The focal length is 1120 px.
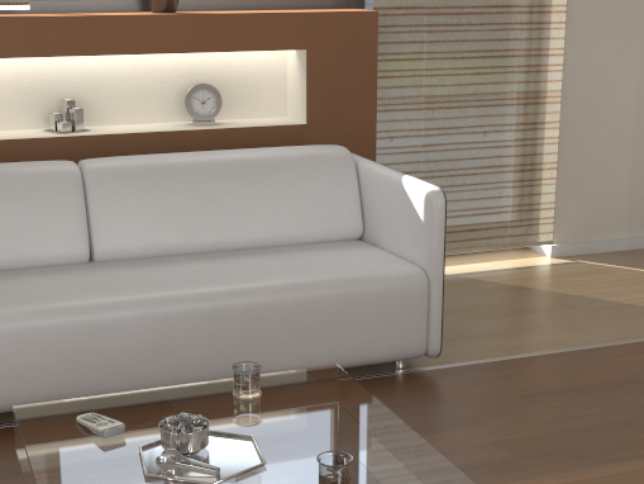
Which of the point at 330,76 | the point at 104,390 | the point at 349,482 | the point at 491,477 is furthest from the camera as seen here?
the point at 330,76

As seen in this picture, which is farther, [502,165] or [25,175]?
[502,165]

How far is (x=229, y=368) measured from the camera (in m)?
3.65

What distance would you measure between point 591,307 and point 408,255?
113cm

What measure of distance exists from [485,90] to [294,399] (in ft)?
8.81

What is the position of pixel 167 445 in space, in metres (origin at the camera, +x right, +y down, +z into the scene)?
(-0.35, 0.46, 2.55)

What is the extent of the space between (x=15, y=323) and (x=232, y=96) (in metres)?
1.89

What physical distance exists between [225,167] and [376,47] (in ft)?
3.53

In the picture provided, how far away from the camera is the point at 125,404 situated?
9.41 feet

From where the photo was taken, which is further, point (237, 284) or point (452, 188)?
point (452, 188)

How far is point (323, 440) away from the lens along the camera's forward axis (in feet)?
8.71

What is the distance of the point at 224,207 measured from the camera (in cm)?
415

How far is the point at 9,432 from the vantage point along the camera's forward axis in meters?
3.43

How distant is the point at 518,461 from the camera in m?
3.25

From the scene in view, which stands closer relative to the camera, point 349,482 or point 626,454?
point 349,482

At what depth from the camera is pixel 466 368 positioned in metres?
4.01

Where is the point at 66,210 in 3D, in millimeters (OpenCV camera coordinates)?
(-903, -109, 3952)

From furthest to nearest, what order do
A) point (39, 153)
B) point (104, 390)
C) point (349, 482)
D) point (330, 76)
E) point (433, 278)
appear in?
1. point (330, 76)
2. point (39, 153)
3. point (433, 278)
4. point (104, 390)
5. point (349, 482)

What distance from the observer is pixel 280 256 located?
4.06 metres

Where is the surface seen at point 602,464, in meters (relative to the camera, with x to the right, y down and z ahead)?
(0.81, 0.64, 3.23)

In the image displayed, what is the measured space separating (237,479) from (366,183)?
2034 millimetres

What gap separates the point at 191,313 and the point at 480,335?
1320 millimetres

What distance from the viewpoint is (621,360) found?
410 centimetres
